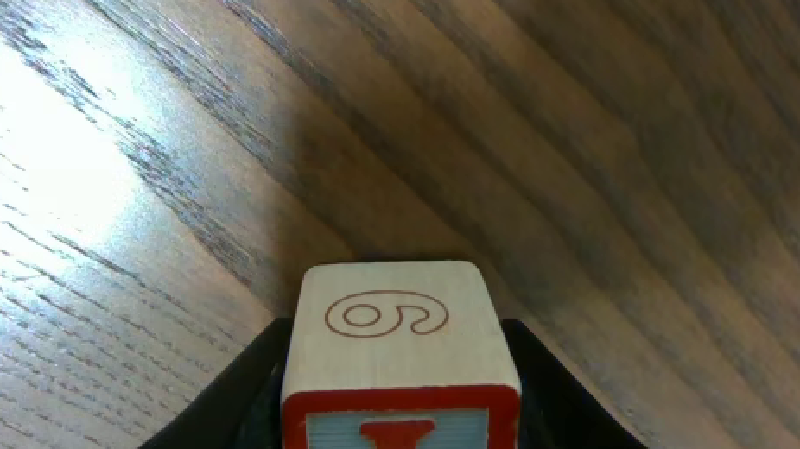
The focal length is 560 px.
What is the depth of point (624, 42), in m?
0.09
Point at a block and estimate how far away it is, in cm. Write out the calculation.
Location: (401, 380)
Opposite edges: (287, 360), (510, 360)
Size in pixels = 510 − 287 = 223 px
Actual size ≈ 2.9 cm
Distance = focal length × actual size ÷ size in pixels = 560 × 2.9 ÷ 223 = 7.3 cm
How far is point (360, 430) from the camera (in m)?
0.07
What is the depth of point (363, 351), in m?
0.07
